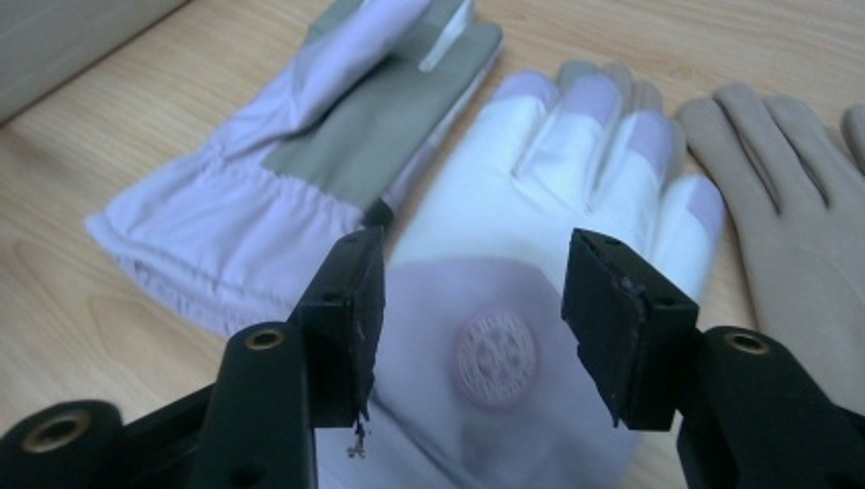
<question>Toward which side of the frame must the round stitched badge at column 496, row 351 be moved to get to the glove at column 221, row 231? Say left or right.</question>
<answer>Left</answer>
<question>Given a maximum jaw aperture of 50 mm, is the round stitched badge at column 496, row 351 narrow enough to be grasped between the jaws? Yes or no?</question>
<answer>Yes</answer>
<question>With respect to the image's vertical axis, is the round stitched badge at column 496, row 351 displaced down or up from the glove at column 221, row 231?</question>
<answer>Down</answer>
